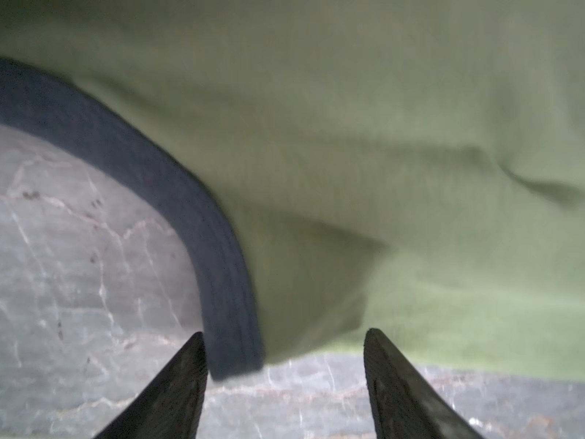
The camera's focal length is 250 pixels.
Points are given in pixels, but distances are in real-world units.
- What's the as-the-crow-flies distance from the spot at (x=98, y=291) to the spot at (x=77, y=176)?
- 4.4 centimeters
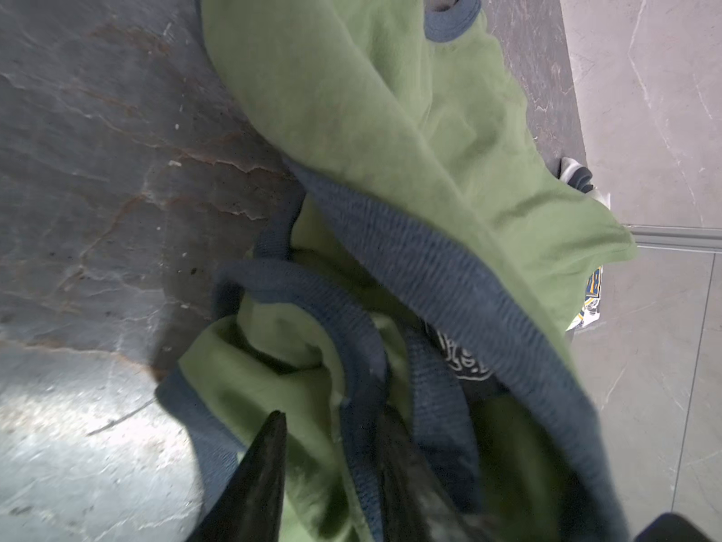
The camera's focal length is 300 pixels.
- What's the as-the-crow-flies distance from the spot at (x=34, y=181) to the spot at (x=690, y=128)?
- 78.5 centimeters
